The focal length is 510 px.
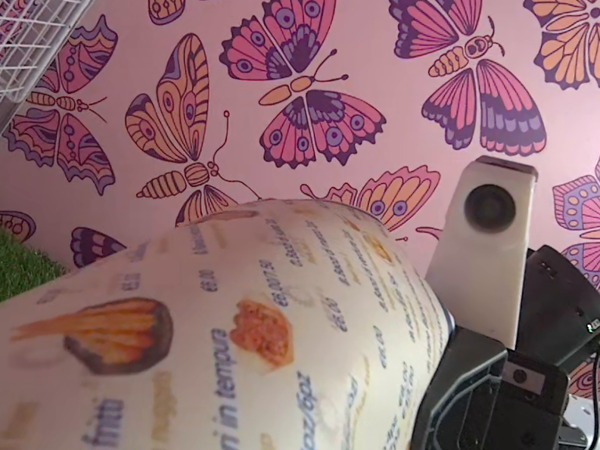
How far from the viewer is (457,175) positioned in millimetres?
726

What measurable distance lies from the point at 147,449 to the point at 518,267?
0.210m

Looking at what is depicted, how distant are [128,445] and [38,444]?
1.1cm

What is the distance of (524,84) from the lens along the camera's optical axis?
0.694 meters

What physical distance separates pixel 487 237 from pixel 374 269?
0.115 meters

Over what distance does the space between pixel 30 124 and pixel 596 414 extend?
73.1 centimetres

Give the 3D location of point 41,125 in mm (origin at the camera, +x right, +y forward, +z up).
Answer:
(-359, 708, 130)

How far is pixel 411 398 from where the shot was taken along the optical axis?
15.6 centimetres

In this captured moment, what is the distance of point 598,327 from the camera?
30.3 cm

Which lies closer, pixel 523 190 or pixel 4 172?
pixel 523 190

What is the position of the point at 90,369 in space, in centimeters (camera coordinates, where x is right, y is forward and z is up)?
(-3.1, 7.5, -2.0)

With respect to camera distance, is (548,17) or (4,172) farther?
(4,172)

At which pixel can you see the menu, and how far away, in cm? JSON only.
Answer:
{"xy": [68, 445], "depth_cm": 6.4}

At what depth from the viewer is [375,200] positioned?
2.409 feet

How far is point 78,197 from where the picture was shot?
2.415 ft

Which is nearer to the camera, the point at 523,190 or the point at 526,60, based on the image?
the point at 523,190

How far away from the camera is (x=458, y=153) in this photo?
71.6 centimetres

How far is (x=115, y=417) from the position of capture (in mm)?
69
